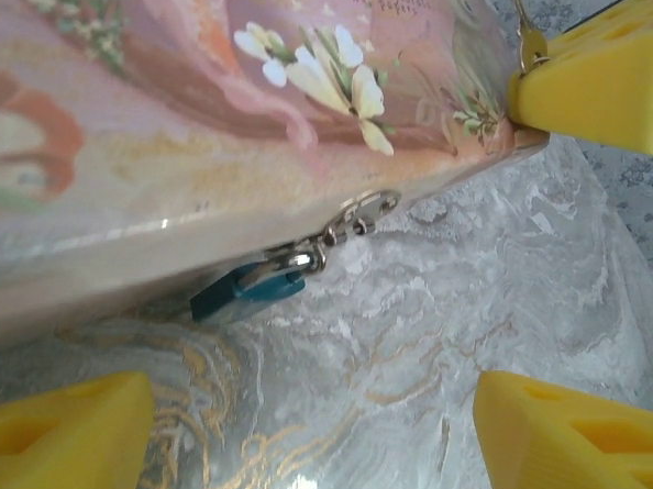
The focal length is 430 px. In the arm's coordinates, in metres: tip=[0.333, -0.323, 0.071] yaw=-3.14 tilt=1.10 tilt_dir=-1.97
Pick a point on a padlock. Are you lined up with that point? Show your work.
Padlock: at (248, 289)
Where the gripper would land, going straight down: (204, 418)
Offset right in the picture ≈ -0.008 m (as if seen from straight overhead; perspective puts the point's pixel right of the landing spot)
Offset up in the picture ≈ 0.028 m
Picture right, in the arm's axes = (cos(yaw), sin(yaw)) = (cos(-3.14), sin(-3.14)) = (-1.000, -0.002)
Picture up, in the arm's axes = (-sin(yaw), cos(yaw)) = (0.002, -1.000)
Move = offset right × picture right + offset up × picture up = -0.008 × (-1.000, -0.002) + 0.028 × (0.002, -1.000) = (0.008, -0.028) m
Goal = tip + move = (0.333, -0.323) + (0.008, -0.028) = (0.341, -0.351) m
Length of the move = √(0.008² + (-0.028)²) = 0.029 m
Lined up (within 0.02 m)? 0.029 ≥ 0.02, so no
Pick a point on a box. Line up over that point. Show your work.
Box: at (169, 133)
Where the gripper would land, going straight down: (204, 418)
Offset right in the picture ≈ -0.048 m
Offset up in the picture ≈ 0.024 m
Picture right, in the arm's axes = (cos(yaw), sin(yaw)) = (cos(-3.14), sin(-3.14)) = (-1.000, -0.002)
Picture up, in the arm's axes = (-sin(yaw), cos(yaw)) = (0.002, -1.000)
Move = offset right × picture right + offset up × picture up = -0.048 × (-1.000, -0.002) + 0.024 × (0.002, -1.000) = (0.048, -0.024) m
Goal = tip + move = (0.333, -0.323) + (0.048, -0.024) = (0.381, -0.347) m
Length of the move = √(0.048² + (-0.024)²) = 0.054 m
Lined up before the move (within 0.02 m)? 0.054 ≥ 0.02, so no
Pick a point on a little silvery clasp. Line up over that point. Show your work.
Little silvery clasp: at (358, 215)
Where the gripper would land, going straight down: (204, 418)
Offset right in the picture ≈ -0.001 m
Offset up in the picture ≈ 0.036 m
Picture right, in the arm's axes = (cos(yaw), sin(yaw)) = (cos(-3.14), sin(-3.14)) = (-1.000, -0.002)
Picture up, in the arm's axes = (-sin(yaw), cos(yaw)) = (0.002, -1.000)
Move = offset right × picture right + offset up × picture up = -0.001 × (-1.000, -0.002) + 0.036 × (0.002, -1.000) = (0.001, -0.036) m
Goal = tip + move = (0.333, -0.323) + (0.001, -0.036) = (0.334, -0.359) m
Length of the move = √(0.001² + (-0.036)²) = 0.036 m
Lined up before the move (within 0.02 m)? 0.036 ≥ 0.02, so no
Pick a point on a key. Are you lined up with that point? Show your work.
Key: at (524, 21)
Where the gripper would land, going straight down: (204, 418)
Offset right in the picture ≈ 0.041 m
Offset up in the picture ≈ 0.104 m
Picture right, in the arm's axes = (cos(yaw), sin(yaw)) = (cos(-3.14), sin(-3.14)) = (-1.000, -0.002)
Picture up, in the arm's axes = (-sin(yaw), cos(yaw)) = (0.002, -1.000)
Move = offset right × picture right + offset up × picture up = 0.041 × (-1.000, -0.002) + 0.104 × (0.002, -1.000) = (-0.041, -0.104) m
Goal = tip + move = (0.333, -0.323) + (-0.041, -0.104) = (0.292, -0.427) m
Length of the move = √((-0.041)² + (-0.104)²) = 0.112 m
Lined up (within 0.02 m)? 0.112 ≥ 0.02, so no
